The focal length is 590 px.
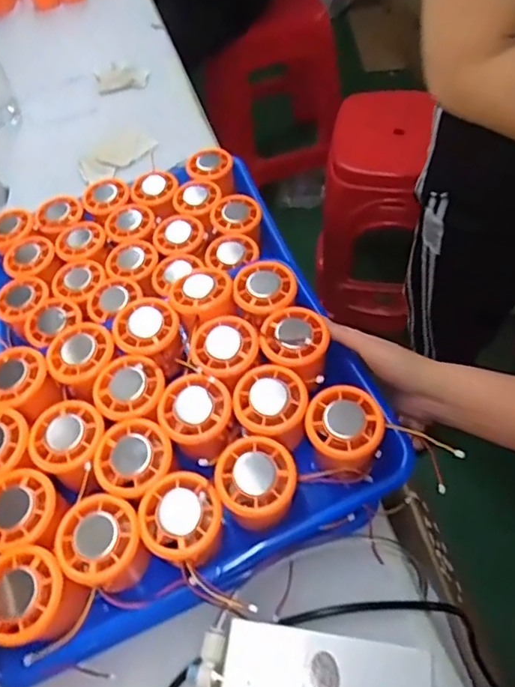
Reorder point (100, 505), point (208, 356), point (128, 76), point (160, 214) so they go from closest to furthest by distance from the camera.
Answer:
point (100, 505)
point (208, 356)
point (160, 214)
point (128, 76)

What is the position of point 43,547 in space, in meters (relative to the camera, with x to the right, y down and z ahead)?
(-0.146, 0.138, 0.419)

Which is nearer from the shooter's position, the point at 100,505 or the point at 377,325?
the point at 100,505

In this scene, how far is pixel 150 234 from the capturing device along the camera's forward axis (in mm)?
650

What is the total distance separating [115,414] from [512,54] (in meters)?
0.43

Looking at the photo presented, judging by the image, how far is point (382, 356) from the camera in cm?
47.4

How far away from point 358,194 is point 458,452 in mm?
806

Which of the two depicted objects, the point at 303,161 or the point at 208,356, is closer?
the point at 208,356

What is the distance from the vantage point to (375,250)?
57.67 inches

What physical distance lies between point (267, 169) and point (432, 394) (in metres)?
1.33

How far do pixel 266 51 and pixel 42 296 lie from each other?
1.07 meters

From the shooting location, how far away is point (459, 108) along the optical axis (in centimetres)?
51.2

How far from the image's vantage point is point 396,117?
1.15 m

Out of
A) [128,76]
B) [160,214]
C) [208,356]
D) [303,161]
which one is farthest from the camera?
[303,161]

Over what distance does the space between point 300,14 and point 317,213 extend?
0.54 meters

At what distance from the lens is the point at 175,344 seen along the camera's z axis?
0.51 metres

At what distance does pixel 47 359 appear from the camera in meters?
0.50

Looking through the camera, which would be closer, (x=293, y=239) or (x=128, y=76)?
(x=128, y=76)

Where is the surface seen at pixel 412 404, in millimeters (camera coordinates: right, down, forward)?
(126, 48, 482)

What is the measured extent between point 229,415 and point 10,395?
0.18 meters

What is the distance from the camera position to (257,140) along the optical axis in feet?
5.42

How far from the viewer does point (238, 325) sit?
1.629 ft

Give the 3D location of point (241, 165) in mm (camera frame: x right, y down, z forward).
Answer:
(-20, -226, 728)
